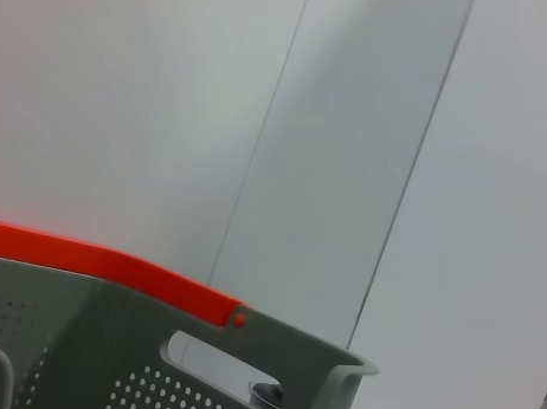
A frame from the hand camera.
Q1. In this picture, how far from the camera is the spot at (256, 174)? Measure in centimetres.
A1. about 72.5 cm

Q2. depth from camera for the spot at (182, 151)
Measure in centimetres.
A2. about 63.1 cm

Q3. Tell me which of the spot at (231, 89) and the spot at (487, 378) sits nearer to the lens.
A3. the spot at (231, 89)

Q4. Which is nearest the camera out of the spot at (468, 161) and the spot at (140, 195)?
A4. the spot at (140, 195)

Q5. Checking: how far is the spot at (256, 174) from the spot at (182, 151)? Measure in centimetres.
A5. about 11.4 cm

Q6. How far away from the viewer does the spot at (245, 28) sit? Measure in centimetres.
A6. about 65.9 cm

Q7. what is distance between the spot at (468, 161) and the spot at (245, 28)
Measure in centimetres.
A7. about 42.6 cm

